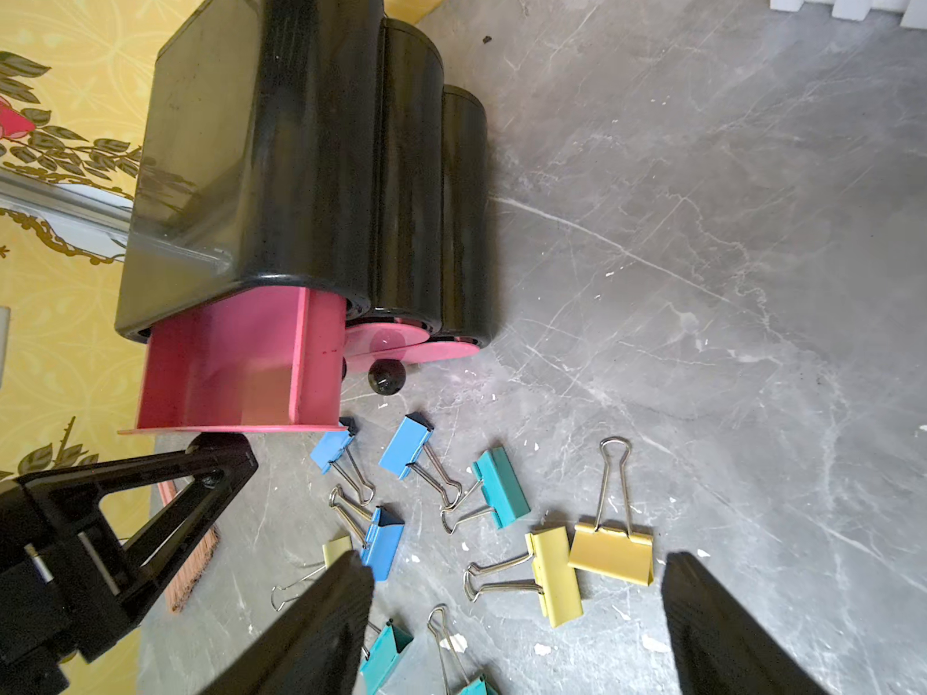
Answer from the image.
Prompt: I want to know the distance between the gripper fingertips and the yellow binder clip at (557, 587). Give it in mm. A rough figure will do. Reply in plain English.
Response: The gap between the jaw tips and the yellow binder clip at (557, 587) is about 193 mm.

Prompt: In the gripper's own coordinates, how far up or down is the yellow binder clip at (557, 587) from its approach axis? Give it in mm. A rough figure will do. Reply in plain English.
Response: The up/down move of the end effector in its own frame that lines it up with the yellow binder clip at (557, 587) is 159 mm down.

